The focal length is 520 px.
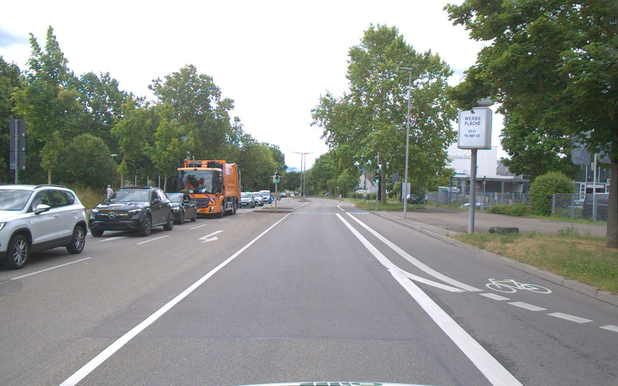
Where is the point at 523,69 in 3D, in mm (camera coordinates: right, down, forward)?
(4718, -2575, 11707)

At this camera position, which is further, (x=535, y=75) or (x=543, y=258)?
(x=535, y=75)

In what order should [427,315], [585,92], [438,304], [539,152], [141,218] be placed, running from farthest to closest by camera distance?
[539,152] → [141,218] → [585,92] → [438,304] → [427,315]

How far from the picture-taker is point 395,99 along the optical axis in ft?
158

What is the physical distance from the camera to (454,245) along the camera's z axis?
15056 mm

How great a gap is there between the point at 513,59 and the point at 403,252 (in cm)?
504

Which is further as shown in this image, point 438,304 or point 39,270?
point 39,270

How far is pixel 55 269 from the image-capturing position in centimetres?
979

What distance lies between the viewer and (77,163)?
39.7 metres

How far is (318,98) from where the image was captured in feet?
167

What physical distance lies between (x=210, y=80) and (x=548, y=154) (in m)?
46.7

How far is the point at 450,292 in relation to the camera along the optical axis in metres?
7.91

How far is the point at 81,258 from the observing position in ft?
38.2

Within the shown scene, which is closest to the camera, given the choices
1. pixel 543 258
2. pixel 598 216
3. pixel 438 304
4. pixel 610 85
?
pixel 438 304

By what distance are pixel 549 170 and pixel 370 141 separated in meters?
16.4

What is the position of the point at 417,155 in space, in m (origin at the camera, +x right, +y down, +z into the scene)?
(9.66, -3.10, 48.49)

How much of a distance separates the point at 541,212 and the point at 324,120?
2199 centimetres

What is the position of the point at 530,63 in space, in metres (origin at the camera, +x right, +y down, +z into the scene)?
(4.91, -2.73, 11.78)

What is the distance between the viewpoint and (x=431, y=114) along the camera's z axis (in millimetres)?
49512

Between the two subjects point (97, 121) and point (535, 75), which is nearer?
point (535, 75)

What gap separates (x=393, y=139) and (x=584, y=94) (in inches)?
1482

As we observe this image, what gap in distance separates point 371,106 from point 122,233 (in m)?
34.8

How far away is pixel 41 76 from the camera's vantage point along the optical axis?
21492mm
